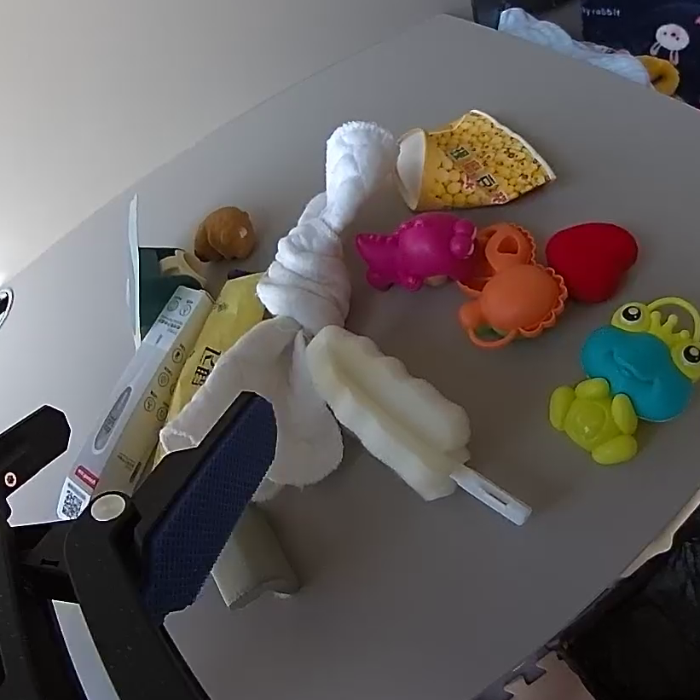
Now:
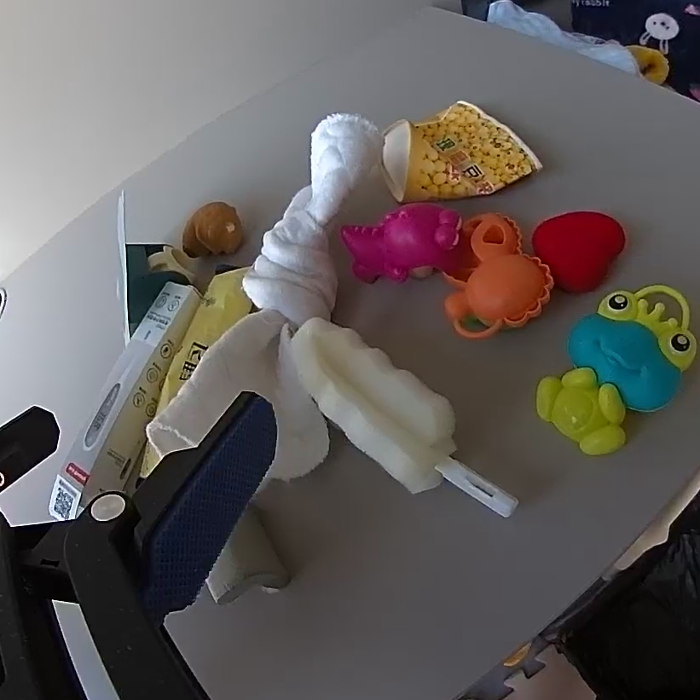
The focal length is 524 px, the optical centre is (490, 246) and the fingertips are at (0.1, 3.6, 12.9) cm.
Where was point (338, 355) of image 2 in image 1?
[354, 364]
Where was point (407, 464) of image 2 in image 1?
[423, 472]
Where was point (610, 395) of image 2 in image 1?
[623, 405]
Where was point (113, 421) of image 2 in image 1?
[124, 425]
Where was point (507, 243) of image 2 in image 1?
[521, 253]
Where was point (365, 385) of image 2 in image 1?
[380, 394]
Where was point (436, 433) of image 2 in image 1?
[451, 442]
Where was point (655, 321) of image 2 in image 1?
[667, 333]
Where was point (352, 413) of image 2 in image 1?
[368, 421]
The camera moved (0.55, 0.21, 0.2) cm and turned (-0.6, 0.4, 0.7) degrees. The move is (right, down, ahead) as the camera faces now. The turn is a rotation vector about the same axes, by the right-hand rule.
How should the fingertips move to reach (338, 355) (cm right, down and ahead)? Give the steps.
Same point in image 1: (354, 364)
Lens distortion: too large to triangulate
Depth ≈ 20.8 cm
Right of the camera ≈ -6.3 cm
Down from the camera ≈ 4.6 cm
Offset = (right, down, depth) − fingertips = (-6.3, 4.6, 20.8) − (0.1, 3.6, 12.9) = (-6.4, 1.0, 7.9) cm
Is that point where the fingertips would close? no
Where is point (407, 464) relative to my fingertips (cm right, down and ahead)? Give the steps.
Same point in image 1: (423, 472)
Lens distortion: too large to triangulate
Depth ≈ 18.0 cm
Right of the camera ≈ -3.0 cm
Down from the camera ≈ 8.1 cm
Offset = (right, down, depth) − fingertips = (-3.0, 8.1, 18.0) − (0.1, 3.6, 12.9) = (-3.1, 4.5, 5.1) cm
Is that point where the fingertips would close? no
